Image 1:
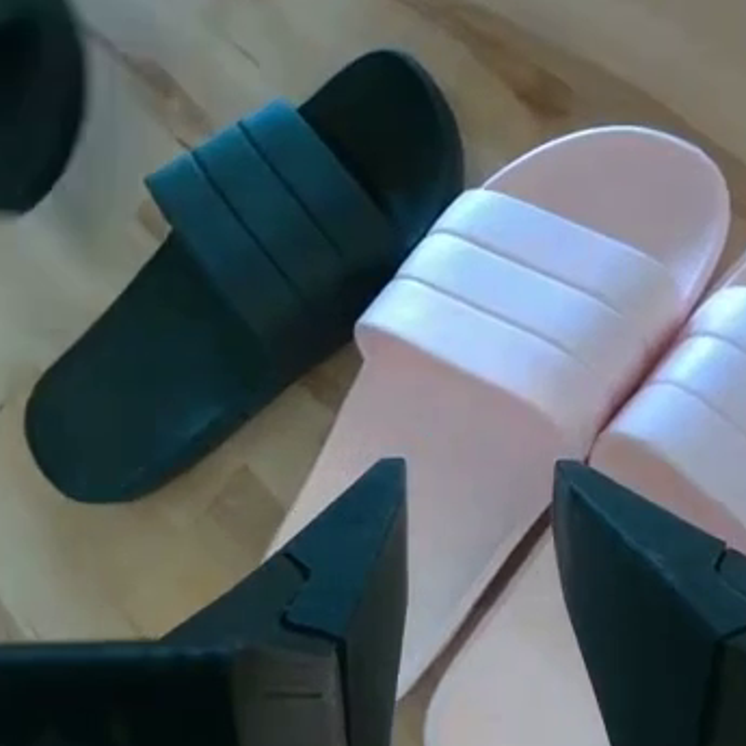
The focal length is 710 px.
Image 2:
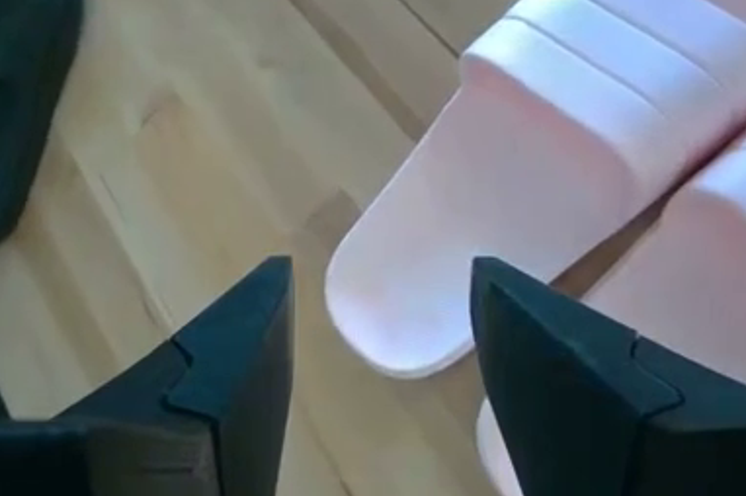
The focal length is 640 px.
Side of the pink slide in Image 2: right.
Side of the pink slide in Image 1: right.
